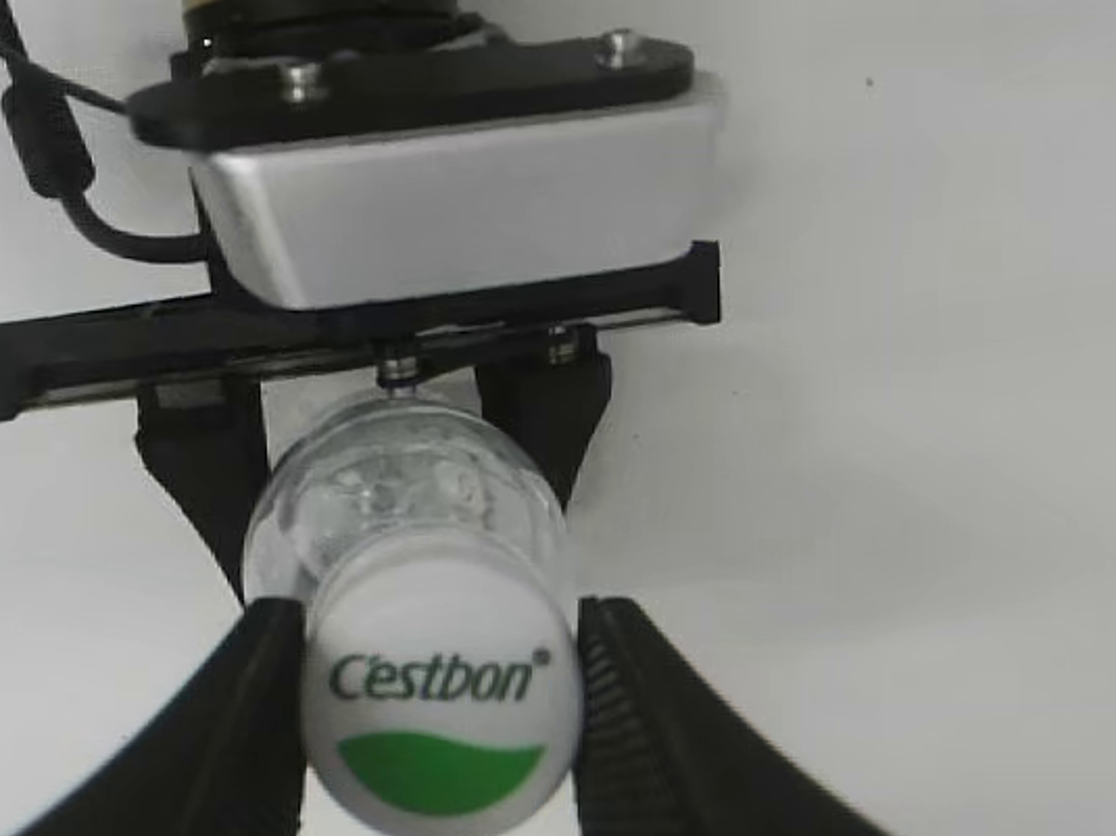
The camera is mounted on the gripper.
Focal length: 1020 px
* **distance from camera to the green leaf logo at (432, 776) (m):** 0.104
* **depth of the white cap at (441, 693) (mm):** 103
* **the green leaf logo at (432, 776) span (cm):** 1.8
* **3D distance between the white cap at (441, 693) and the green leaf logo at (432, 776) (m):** 0.009
